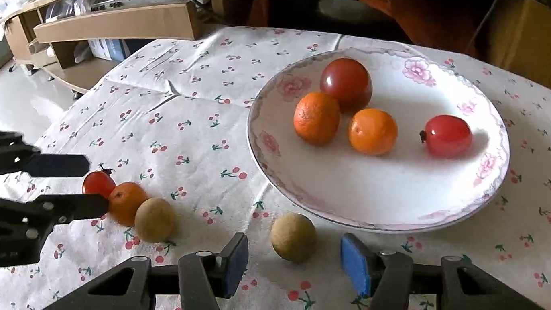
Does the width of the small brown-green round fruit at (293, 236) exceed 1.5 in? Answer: nope
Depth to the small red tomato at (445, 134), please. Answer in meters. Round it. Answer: 0.18 m from the camera.
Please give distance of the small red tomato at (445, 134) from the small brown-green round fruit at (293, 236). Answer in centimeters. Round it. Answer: I'd say 12 cm.
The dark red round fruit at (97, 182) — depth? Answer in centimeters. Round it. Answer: 18 cm, roughly.
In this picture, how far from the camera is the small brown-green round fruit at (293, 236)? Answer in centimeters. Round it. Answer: Depth: 15 cm.
